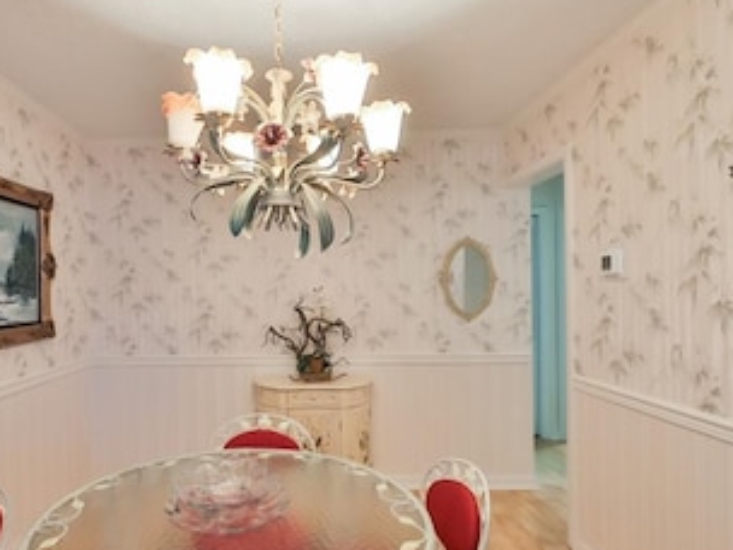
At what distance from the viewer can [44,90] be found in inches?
103

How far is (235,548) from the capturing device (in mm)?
1301

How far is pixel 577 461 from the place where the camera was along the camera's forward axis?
289 centimetres

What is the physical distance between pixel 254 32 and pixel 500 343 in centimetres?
265

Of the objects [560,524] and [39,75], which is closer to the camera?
[39,75]

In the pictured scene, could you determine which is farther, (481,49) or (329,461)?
(481,49)

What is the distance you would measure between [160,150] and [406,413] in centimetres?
254

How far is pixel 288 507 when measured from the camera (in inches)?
61.4

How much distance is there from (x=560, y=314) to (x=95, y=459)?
4.11 m

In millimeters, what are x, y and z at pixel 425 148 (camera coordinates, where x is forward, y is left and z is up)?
(3794, -351, 878)

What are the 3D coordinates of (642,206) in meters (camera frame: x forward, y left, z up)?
(2.40, -1.11, 0.28)

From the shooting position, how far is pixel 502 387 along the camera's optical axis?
383cm

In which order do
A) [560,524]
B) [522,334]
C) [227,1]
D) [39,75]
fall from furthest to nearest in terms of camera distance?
[522,334] > [560,524] > [39,75] > [227,1]

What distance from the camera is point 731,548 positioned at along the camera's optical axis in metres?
1.90

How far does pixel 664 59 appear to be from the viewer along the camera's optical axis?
7.33 ft

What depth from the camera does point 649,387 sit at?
2356 millimetres

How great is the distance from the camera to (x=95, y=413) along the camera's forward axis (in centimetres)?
345

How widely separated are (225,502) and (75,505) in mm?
482

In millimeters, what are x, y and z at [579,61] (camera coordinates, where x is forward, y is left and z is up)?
(2768, -990, 1035)

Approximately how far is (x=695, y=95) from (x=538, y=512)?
2.53 meters

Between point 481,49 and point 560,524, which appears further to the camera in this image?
point 560,524

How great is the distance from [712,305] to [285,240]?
2431mm

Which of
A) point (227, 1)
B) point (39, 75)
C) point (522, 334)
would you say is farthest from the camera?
point (522, 334)
